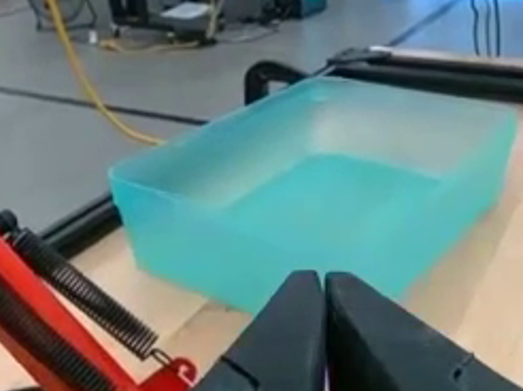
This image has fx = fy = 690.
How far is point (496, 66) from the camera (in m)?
0.76
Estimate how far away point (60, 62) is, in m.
4.10
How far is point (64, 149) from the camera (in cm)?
287.5
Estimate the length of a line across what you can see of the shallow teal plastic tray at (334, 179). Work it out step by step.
Actual span ~ 26.7 cm
Opposite edges: (119, 210), (503, 175)
Span in pixels = sqrt((503 - 119)**2 + (210 - 175)**2) = 386 px
